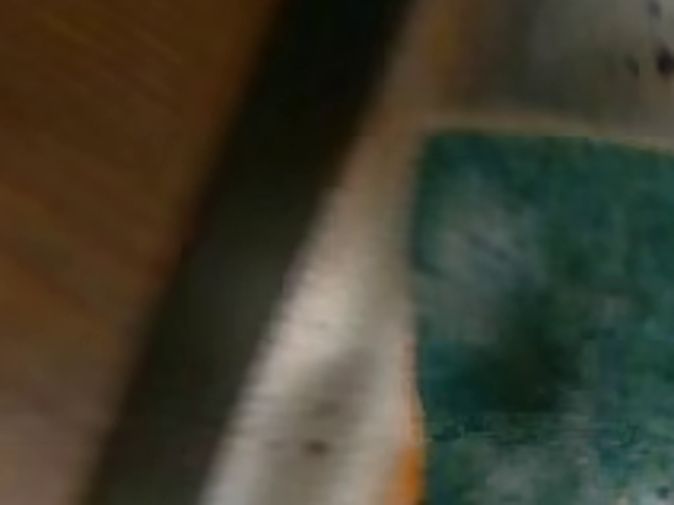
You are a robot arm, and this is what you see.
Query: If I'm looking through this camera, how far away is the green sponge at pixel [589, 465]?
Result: 11.8 centimetres
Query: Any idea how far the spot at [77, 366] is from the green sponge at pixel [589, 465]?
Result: 8.4 centimetres
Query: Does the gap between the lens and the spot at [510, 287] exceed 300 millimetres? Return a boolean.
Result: false
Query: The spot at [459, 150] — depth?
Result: 12.2 centimetres
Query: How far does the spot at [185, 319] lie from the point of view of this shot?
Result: 15.9 centimetres
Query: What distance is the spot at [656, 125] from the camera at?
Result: 14.6 centimetres
